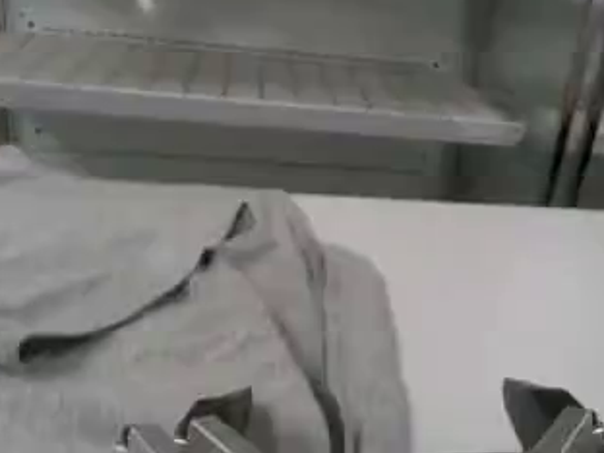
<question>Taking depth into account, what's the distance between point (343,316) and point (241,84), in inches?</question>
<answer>31.5</answer>
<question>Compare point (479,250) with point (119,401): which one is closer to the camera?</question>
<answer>point (119,401)</answer>
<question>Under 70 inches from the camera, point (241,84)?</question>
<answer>yep</answer>
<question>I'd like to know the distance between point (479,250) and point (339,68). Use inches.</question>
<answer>35.2</answer>
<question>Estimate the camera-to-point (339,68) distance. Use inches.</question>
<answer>49.4</answer>
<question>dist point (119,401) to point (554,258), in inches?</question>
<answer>11.7</answer>
